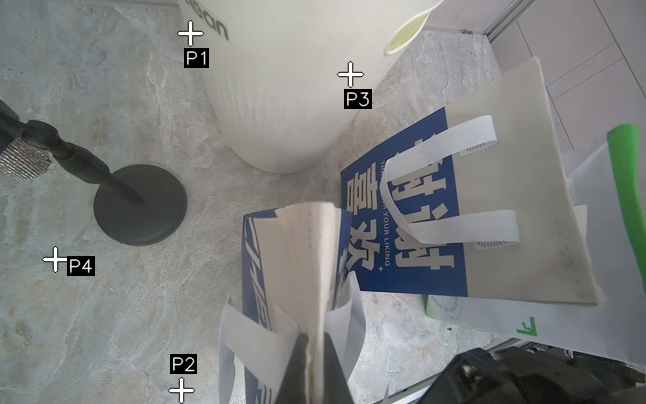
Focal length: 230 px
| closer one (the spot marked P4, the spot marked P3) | spot marked P3 |
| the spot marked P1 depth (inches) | 8.3 |
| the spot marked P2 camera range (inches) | 11.5 |
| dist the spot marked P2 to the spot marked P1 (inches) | 15.2 |
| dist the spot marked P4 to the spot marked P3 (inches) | 16.6 |
